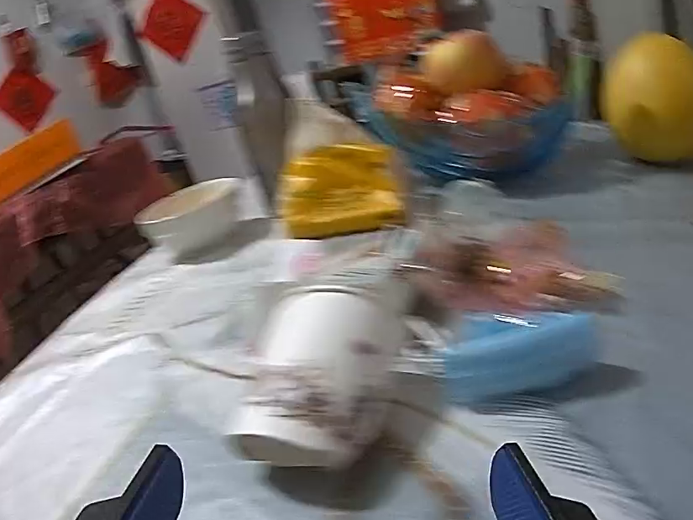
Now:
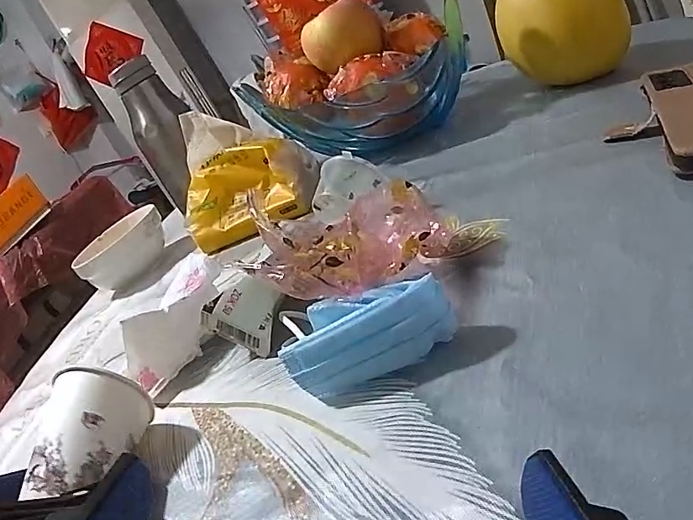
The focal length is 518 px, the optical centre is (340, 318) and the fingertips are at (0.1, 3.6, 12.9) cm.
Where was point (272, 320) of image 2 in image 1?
[401, 321]
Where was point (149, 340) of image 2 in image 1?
[267, 316]
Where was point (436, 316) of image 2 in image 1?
[585, 348]
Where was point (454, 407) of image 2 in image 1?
[594, 428]
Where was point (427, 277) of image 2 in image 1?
[578, 313]
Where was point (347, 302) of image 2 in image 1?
[505, 319]
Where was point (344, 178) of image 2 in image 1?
[473, 203]
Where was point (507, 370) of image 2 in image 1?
[640, 406]
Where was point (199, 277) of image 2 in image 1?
[316, 263]
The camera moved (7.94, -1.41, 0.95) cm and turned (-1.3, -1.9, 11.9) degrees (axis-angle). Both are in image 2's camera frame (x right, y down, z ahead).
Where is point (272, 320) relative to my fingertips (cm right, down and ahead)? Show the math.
In image 1: (401, 321)
Lens distortion: small
Corrected for the turn = (401, 321) rotated by (1.3, 1.9, -11.9) degrees = (416, 295)
Shift in x = 416 − 272 = 144 px
Pixels from centre = 416 − 340 = 76 px
Depth = (focal length × move right − pixels from centre × move ahead) ÷ shift = (518 × 7.94 − 76 × 0.95) ÷ 144 = (4112.92 − 72.2) ÷ 144 = 4040.72 ÷ 144 = 28.1 cm
Right of the camera = (x − centre x) × depth ÷ focal length = (272 − 340) × 28.1 ÷ 518 = -3.7 cm
Down from the camera = (y − centre y) × depth ÷ focal length = (320 − 318) × 28.1 ÷ 518 = 0.1 cm
From the fingertips = (right, down, depth) − fingertips = (-3.7, 0.1, 28.1) − (0.1, 3.6, 12.9) = (-3.8, -3.5, 15.2) cm
If I closed now, would that point be between the fingertips? no
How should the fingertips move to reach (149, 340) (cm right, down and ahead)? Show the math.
In image 1: (267, 316)
Lens distortion: small
Corrected for the turn = (267, 316) rotated by (1.3, 1.9, -11.9) degrees = (284, 318)
Shift in x = 284 − 149 = 135 px
Pixels from centre = 284 − 340 = -56 px
Depth = (focal length × move right − pixels from centre × move ahead) ÷ shift = (518 × 7.94 − (-56) × 0.95) ÷ 135 = (4112.92 − (-53.2)) ÷ 135 = 4166.12 ÷ 135 = 30.9 cm
Right of the camera ≈ -11.9 cm
Down from the camera ≈ 1.4 cm
From the fingertips = (right, down, depth) − fingertips = (-11.9, 1.4, 30.9) − (0.1, 3.6, 12.9) = (-12.0, -2.2, 18.0) cm
If I closed now, would that point be between the fingertips? no
